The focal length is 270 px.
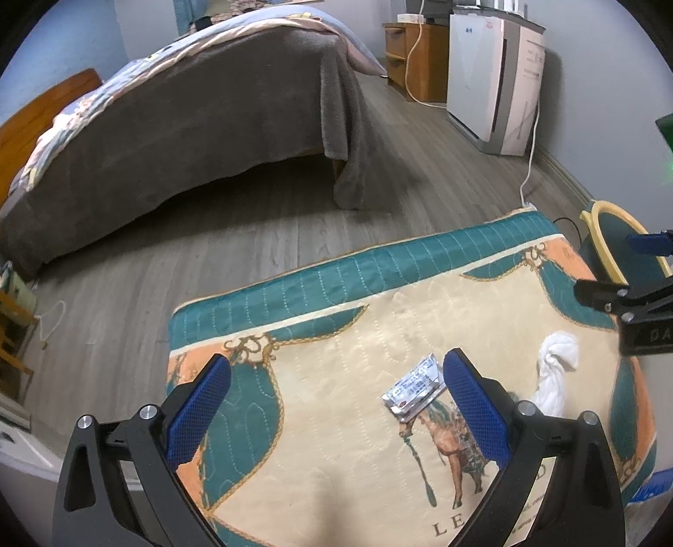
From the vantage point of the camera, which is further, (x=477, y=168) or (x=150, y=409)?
(x=477, y=168)

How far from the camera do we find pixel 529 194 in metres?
0.68

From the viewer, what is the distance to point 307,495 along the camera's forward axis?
0.15 meters

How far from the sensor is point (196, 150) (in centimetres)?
55.3

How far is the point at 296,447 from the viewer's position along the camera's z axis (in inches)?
6.96

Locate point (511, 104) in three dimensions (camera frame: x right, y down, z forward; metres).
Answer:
(0.625, -0.616, 0.651)

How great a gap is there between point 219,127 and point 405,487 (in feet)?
2.34

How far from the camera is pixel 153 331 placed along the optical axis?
51.9cm

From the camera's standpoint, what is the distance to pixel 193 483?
0.15m

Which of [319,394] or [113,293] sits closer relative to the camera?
[319,394]

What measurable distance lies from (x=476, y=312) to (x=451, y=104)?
1.16 metres

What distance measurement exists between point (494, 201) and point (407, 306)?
0.64 m

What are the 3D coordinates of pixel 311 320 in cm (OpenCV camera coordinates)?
(-2.3, 4.2, 23.6)

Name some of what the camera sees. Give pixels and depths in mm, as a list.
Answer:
- wrapper (416,389): 189 mm
- bed (175,138): 519 mm

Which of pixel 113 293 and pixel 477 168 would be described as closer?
pixel 113 293

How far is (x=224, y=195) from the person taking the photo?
794 mm

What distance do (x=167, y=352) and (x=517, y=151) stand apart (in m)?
1.33

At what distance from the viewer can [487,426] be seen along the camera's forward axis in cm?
6.5
